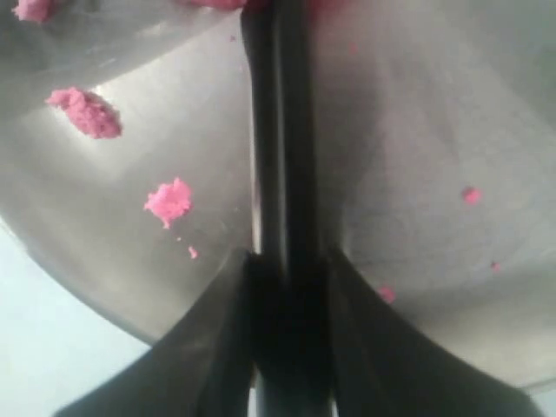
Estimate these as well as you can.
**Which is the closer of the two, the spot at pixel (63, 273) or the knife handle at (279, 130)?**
The nearer one is the knife handle at (279, 130).

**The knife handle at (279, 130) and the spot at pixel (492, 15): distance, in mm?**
About 63 mm.

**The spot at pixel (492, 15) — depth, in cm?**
Depth: 11.2 cm.

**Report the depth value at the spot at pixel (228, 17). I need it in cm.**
It's roughly 12.1 cm from the lens.

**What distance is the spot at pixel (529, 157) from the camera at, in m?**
Approximately 0.117 m.

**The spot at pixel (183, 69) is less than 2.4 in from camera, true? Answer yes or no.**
No

